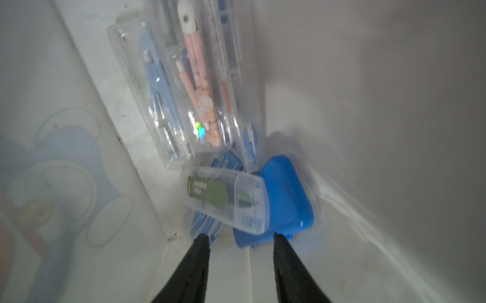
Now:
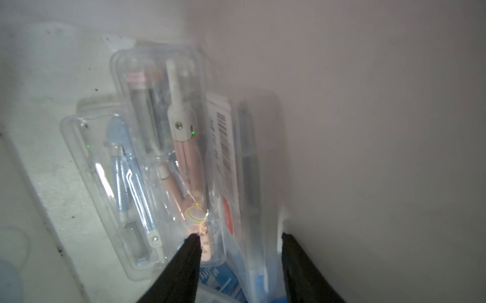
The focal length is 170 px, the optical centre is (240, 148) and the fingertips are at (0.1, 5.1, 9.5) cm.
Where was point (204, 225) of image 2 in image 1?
[212, 111]
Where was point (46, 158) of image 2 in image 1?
[101, 66]
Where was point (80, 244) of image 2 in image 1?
[131, 138]
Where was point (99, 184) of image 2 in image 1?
[138, 88]
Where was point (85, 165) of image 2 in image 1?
[127, 72]
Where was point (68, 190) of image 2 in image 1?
[118, 93]
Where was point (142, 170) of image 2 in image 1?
[166, 72]
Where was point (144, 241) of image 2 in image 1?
[173, 139]
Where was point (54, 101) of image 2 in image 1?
[99, 18]
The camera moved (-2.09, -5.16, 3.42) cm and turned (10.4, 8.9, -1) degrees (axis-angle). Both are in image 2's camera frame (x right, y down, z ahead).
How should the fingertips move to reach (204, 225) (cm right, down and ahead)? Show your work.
Same point in image 1: (212, 111)
Lens distortion: small, but non-square pixels can throw off triangulation
Depth ≈ 11.9 cm
Right of the camera ≈ -2.6 cm
Down from the camera ≈ 5.0 cm
From the fingertips = (right, down, depth) − fingertips = (-2.6, 5.0, 11.9) − (0.1, 5.1, 9.5) = (-2.7, -0.1, 2.4) cm
Between the fingers? no
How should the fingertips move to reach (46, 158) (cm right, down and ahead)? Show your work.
Same point in image 1: (101, 66)
Lens distortion: small, but non-square pixels can throw off triangulation
Depth ≈ 11.5 cm
Right of the camera = (x − centre x) × depth / focal length = (46 − 240) × 11.5 / 170 = -13.1 cm
Down from the camera = (y − centre y) × depth / focal length = (158 − 148) × 11.5 / 170 = 0.7 cm
From the fingertips = (right, down, depth) − fingertips = (-13.1, 0.7, 11.5) − (0.1, 5.1, 9.5) = (-13.2, -4.4, 2.0) cm
Between the fingers? no
